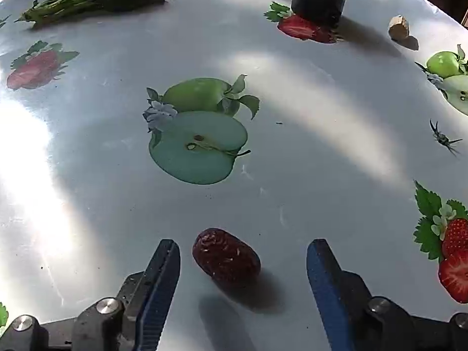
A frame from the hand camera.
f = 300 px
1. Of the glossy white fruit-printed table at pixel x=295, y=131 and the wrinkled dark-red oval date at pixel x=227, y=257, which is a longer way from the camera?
glossy white fruit-printed table
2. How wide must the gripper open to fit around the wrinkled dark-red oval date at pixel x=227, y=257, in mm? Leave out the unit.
22
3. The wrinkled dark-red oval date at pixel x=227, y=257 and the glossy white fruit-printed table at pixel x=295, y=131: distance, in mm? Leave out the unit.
99
